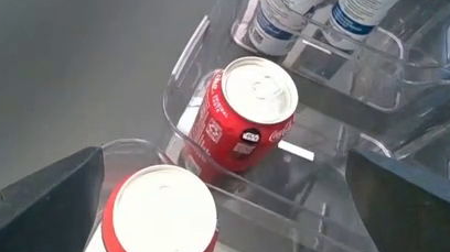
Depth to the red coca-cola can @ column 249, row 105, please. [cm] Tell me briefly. The depth of the red coca-cola can @ column 249, row 105 is 24 cm.
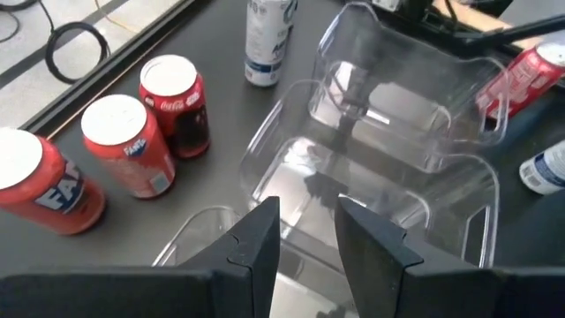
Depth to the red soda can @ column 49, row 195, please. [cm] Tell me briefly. The depth of the red soda can @ column 49, row 195 is 25 cm.
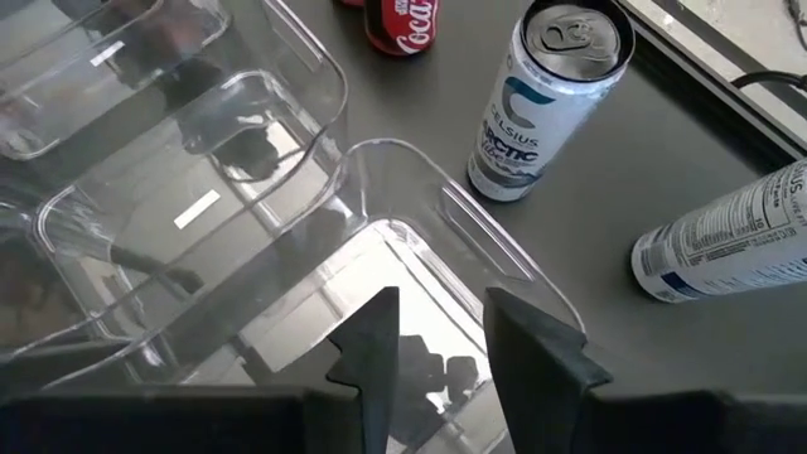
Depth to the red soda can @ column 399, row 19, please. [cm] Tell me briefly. The depth of the red soda can @ column 399, row 19 is 32 cm.
